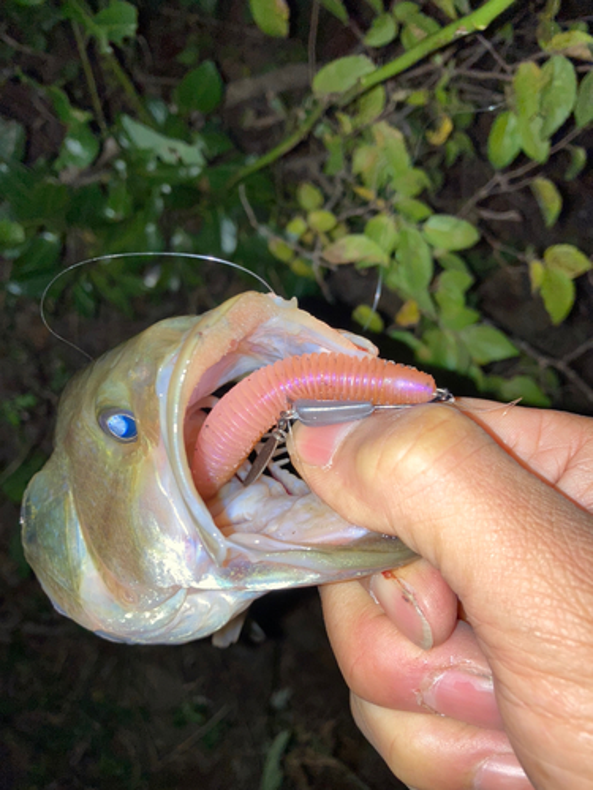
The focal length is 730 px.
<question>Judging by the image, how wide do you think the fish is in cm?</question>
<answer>The span of the fish from edge to edge is 9.0 cm.</answer>
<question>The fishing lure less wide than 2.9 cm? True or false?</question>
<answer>True.</answer>
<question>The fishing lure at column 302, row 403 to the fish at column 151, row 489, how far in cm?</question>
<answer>From the fishing lure at column 302, row 403 to the fish at column 151, row 489 it is 4.0 cm.</answer>
